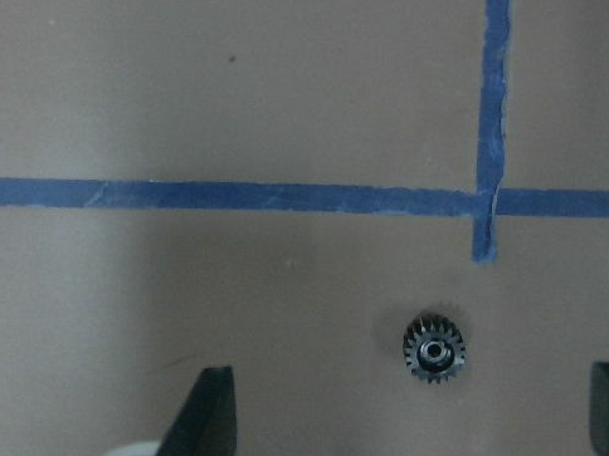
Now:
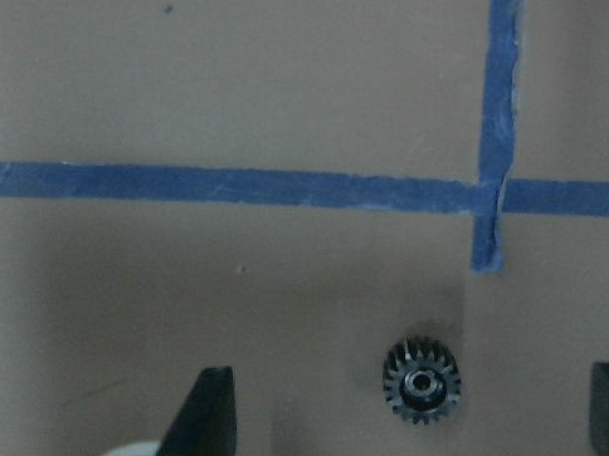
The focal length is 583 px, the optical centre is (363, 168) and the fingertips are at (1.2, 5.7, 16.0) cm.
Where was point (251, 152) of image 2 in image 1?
[297, 171]
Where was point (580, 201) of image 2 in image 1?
[557, 205]
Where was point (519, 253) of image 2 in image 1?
[509, 247]
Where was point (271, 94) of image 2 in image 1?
[311, 125]
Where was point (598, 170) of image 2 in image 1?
[570, 180]
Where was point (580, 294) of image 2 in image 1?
[559, 279]
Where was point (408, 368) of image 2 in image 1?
[423, 339]
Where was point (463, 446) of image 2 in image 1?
[469, 403]
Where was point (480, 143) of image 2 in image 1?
[477, 161]
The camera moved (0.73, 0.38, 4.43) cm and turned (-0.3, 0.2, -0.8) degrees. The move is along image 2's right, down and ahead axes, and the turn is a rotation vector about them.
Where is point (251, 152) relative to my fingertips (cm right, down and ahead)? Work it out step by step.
Match in image 1: (297, 171)
Lens distortion: small
Without the rotation = (297, 171) rotated by (0.3, -0.2, 0.8) degrees = (295, 167)
Parallax in x = 295 - 251 = 44 px
Pixels from centre = 295 - 363 = -68 px
Depth = (focal length × move right - pixels from centre × move ahead) / parallax = (583 × 0.73 - (-68) × 4.43) / 44 = (425.59 - (-301.24)) / 44 = 726.83 / 44 = 16.5 cm
Right of the camera = (x - centre x) × depth / focal length = (251 - 363) × 16.5 / 583 = -3.2 cm
Down from the camera = (y - centre y) × depth / focal length = (152 - 168) × 16.5 / 583 = -0.5 cm
Offset = (right, down, depth) - fingertips = (-3.2, -0.5, 16.5) - (1.2, 5.7, 16.0) = (-4.4, -6.2, 0.5) cm
If I closed now, would that point be between the fingertips? no
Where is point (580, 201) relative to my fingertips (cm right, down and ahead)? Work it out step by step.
Match in image 1: (557, 205)
Lens distortion: small
Without the rotation = (557, 205) rotated by (0.3, -0.2, 0.8) degrees = (554, 205)
Parallax in x = 554 - 580 = -26 px
Pixels from centre = 554 - 363 = 191 px
Depth = (focal length × move right - pixels from centre × move ahead) / parallax = (583 × 0.73 - 191 × 4.43) / (-26) = (425.59 - 846.13) / (-26) = -420.54 / (-26) = 16.2 cm
Right of the camera = (x - centre x) × depth / focal length = (580 - 363) × 16.2 / 583 = 6.0 cm
Down from the camera = (y - centre y) × depth / focal length = (201 - 168) × 16.2 / 583 = 0.9 cm
Offset = (right, down, depth) - fingertips = (6.0, 0.9, 16.2) - (1.2, 5.7, 16.0) = (4.8, -4.8, 0.2) cm
If I closed now, would that point be between the fingertips? no
